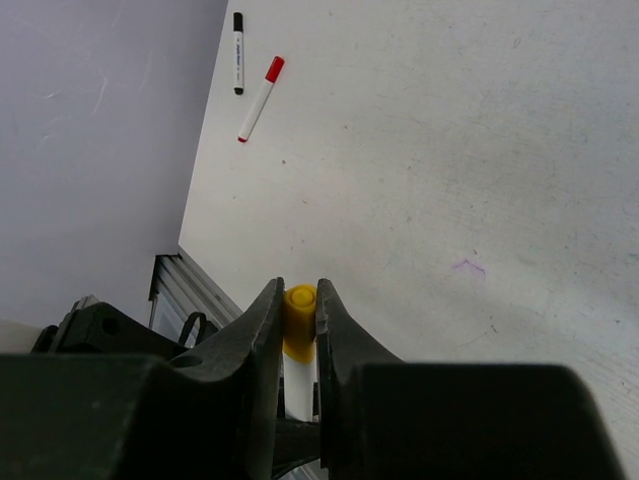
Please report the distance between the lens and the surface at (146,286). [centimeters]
77.2 cm.
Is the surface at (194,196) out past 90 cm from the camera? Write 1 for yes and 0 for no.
0
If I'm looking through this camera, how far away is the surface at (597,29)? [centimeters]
24.5 cm.
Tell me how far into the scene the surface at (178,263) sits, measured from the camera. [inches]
29.5 in.
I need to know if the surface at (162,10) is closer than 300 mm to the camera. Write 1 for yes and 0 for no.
0
